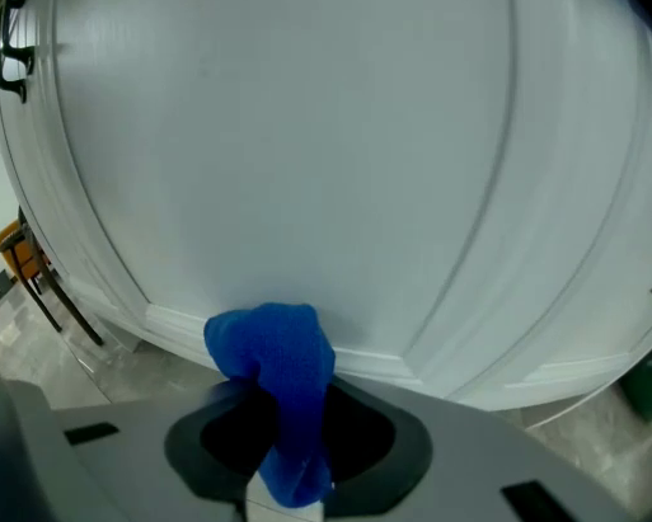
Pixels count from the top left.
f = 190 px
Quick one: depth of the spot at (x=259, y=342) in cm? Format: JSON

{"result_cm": 8.0}

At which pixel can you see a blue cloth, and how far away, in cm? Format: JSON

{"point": [272, 348], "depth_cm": 7.9}

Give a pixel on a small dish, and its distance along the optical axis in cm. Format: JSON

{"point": null, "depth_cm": null}

